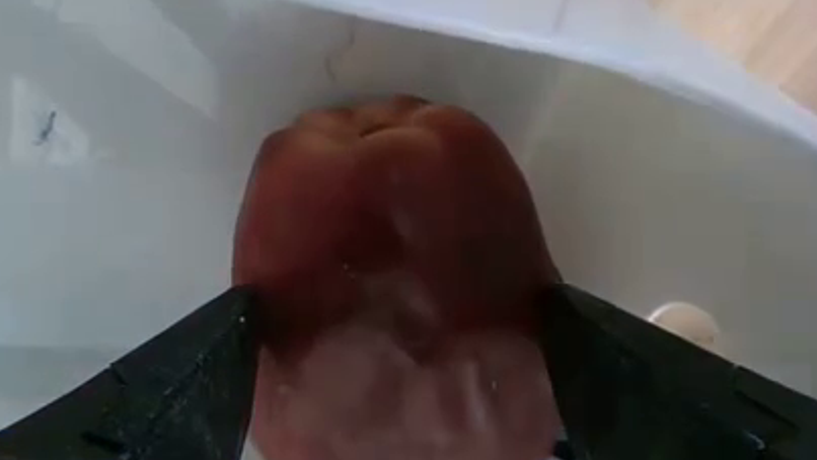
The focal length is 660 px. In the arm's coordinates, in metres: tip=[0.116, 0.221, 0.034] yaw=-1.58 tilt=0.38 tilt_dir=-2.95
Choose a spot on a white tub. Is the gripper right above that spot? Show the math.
White tub: pixel (15, 112)
Where the gripper would land: (414, 321)
Offset right in the image ≈ -0.067 m
Offset up in the image ≈ 0.022 m
Image right, in the arm's axes = (cos(yaw), sin(yaw)) = (cos(-1.58), sin(-1.58)) = (-0.009, -1.000)
Image up, in the arm's axes = (-sin(yaw), cos(yaw)) = (1.000, -0.009)
Move = offset right * image right + offset up * image up = -0.067 * (-0.009, -1.000) + 0.022 * (1.000, -0.009) = (0.023, 0.067) m
Target = tip + move = (0.116, 0.221) + (0.023, 0.067) = (0.139, 0.288) m
Distance to move = sqrt(0.023^2 + 0.067^2) = 0.071 m
Lined up (within 0.02 m)? 0.071 >= 0.02, so no
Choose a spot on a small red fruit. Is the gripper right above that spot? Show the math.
Small red fruit: pixel (398, 232)
Where the gripper would land: (414, 321)
Offset right in the image ≈ -0.003 m
Offset up in the image ≈ 0.017 m
Image right, in the arm's axes = (cos(yaw), sin(yaw)) = (cos(-1.58), sin(-1.58)) = (-0.009, -1.000)
Image up, in the arm's axes = (-sin(yaw), cos(yaw)) = (1.000, -0.009)
Move = offset right * image right + offset up * image up = -0.003 * (-0.009, -1.000) + 0.017 * (1.000, -0.009) = (0.017, 0.003) m
Target = tip + move = (0.116, 0.221) + (0.017, 0.003) = (0.133, 0.224) m
Distance to move = sqrt(0.017^2 + 0.003^2) = 0.017 m
Lined up (within 0.02 m)? 0.017 < 0.02, so yes
